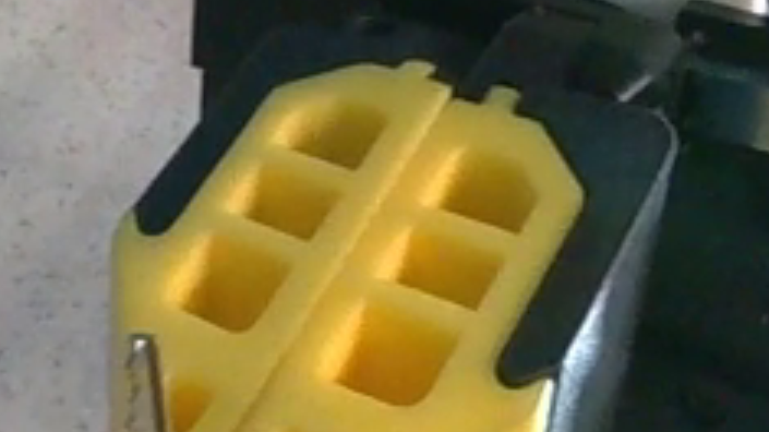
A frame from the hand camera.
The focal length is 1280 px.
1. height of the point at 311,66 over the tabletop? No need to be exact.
About 249 mm.
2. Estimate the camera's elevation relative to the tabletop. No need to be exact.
About 326 mm.
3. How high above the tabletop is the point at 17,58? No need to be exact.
About 0 mm.
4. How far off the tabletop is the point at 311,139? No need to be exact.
About 246 mm.
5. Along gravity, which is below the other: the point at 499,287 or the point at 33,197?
The point at 33,197.
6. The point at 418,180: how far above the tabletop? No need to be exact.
About 255 mm.
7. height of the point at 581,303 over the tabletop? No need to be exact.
About 263 mm.
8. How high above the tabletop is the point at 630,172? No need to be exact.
About 269 mm.
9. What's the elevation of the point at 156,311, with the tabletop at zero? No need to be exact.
About 236 mm.
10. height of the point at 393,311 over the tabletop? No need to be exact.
About 251 mm.
